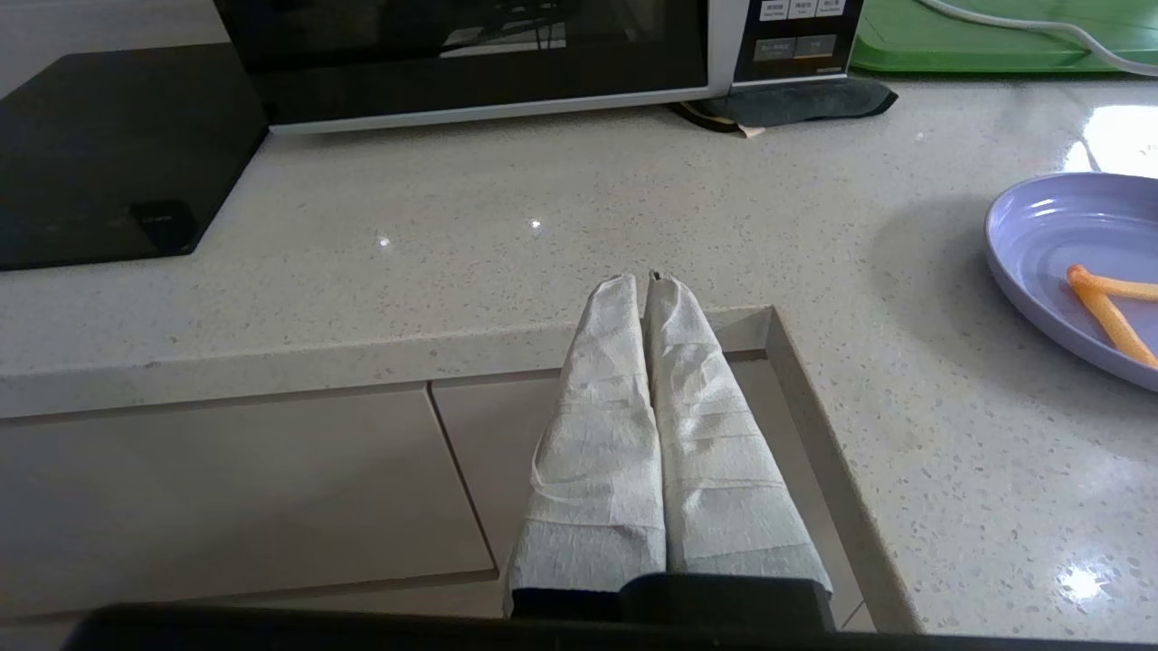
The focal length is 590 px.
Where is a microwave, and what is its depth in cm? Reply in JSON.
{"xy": [359, 64], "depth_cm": 45.6}
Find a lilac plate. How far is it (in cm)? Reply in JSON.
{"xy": [1067, 220], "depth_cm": 38.4}
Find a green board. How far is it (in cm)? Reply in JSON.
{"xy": [910, 39], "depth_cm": 58.9}
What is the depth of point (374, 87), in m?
0.47
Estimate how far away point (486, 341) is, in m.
0.34
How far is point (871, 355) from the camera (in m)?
0.32
